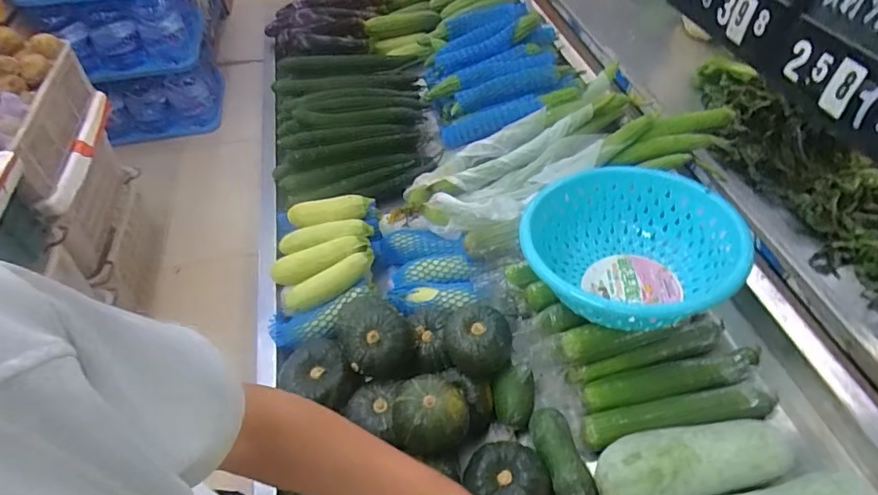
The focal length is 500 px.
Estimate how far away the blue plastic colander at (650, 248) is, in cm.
79.0
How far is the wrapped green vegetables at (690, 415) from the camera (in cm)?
73.2
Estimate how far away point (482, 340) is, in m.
0.74
